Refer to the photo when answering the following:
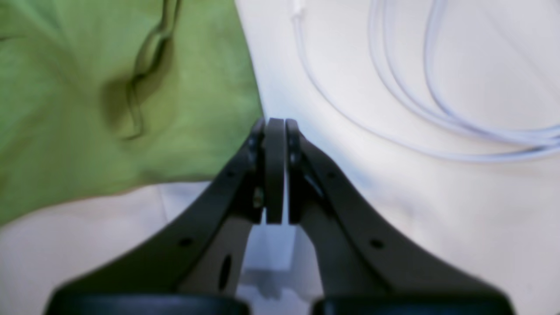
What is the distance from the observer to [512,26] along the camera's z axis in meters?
0.158

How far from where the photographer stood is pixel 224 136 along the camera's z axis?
0.617 feet

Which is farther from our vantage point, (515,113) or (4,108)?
(4,108)

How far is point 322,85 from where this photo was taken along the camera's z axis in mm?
179

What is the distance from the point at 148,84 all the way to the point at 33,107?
4.59 inches

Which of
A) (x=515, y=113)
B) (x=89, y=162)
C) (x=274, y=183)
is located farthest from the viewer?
(x=89, y=162)

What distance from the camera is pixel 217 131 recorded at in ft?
0.619

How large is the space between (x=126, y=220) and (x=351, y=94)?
0.219m

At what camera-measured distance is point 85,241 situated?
0.222 metres

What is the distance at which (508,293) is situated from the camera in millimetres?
154

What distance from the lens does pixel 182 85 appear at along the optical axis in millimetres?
192

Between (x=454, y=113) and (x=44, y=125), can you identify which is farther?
(x=44, y=125)

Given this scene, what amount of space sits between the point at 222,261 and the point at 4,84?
29.5 cm

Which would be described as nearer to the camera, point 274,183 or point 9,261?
point 274,183

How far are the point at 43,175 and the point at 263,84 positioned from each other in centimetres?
22.3

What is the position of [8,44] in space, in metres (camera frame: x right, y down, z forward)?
(-0.249, -0.103, 0.213)

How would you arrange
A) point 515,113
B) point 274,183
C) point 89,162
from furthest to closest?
point 89,162 > point 515,113 > point 274,183

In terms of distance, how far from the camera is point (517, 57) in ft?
0.516

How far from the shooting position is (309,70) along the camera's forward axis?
0.594 ft

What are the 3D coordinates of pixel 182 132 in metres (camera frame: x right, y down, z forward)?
(-0.080, -0.021, 0.194)

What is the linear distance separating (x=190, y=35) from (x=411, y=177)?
0.200 m

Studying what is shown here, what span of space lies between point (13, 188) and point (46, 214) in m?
0.037

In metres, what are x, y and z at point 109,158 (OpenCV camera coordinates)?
(-0.150, 0.000, 0.209)
